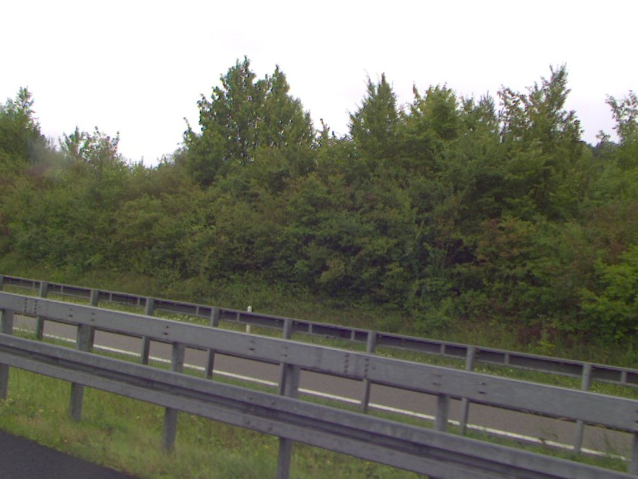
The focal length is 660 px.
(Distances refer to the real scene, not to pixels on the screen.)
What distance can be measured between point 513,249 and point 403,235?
3.81 metres

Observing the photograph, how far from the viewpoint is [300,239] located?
26731mm

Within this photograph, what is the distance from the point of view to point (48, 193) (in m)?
36.0

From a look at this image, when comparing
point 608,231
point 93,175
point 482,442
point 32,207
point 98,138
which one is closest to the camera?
point 482,442

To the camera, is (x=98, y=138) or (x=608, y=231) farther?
(x=98, y=138)

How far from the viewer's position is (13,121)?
45391mm

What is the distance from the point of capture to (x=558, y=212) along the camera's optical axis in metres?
23.8

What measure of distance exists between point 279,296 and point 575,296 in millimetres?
10768

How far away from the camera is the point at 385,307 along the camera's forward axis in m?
24.1

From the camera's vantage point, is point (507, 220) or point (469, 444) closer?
point (469, 444)

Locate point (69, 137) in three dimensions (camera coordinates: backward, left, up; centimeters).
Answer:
(-4196, 1544, 600)

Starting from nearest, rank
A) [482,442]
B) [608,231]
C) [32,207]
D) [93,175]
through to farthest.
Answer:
1. [482,442]
2. [608,231]
3. [93,175]
4. [32,207]

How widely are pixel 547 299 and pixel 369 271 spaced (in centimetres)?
621

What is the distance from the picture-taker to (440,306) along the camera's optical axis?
23380 millimetres

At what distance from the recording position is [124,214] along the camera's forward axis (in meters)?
33.0

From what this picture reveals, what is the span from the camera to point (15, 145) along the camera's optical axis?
146 feet

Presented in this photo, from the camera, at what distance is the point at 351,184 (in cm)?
2659

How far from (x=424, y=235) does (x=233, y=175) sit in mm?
10115

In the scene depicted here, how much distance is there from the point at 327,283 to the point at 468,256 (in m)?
5.77

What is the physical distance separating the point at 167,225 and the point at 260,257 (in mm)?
5610

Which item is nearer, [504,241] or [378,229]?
[504,241]

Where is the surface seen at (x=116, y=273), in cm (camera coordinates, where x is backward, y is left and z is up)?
(-3097, 941, -154)

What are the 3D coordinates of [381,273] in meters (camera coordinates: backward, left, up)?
(-24.77, -2.34, -1.23)
